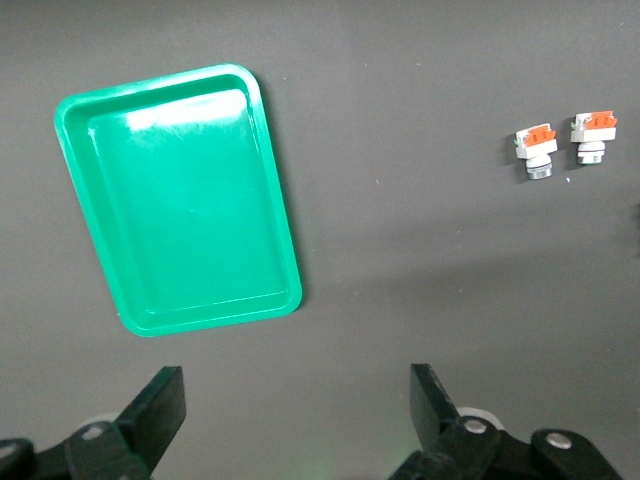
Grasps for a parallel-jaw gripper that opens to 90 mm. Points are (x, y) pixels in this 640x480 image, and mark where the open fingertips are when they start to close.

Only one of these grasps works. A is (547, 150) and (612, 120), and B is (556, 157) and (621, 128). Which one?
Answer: B

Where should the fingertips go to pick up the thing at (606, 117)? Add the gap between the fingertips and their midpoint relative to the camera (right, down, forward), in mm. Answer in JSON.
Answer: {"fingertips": [[557, 141], [617, 132]], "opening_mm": 74, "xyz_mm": [335, -136, 487]}

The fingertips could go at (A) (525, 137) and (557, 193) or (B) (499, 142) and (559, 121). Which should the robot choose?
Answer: B

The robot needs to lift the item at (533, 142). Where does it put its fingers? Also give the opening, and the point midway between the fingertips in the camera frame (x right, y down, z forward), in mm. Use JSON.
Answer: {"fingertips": [[522, 121], [539, 184]], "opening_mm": 86, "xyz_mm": [267, -117, 494]}

